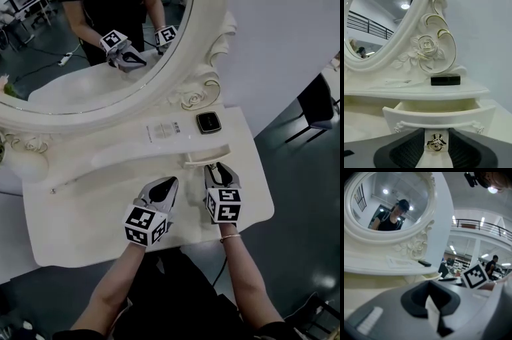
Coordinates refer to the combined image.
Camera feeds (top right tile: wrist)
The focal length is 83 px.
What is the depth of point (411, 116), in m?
0.106
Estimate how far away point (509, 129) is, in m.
0.139
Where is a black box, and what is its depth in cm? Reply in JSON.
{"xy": [444, 79], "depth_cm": 17.1}
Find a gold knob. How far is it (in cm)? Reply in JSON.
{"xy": [436, 142], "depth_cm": 10.7}
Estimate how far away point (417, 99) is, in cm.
13.6
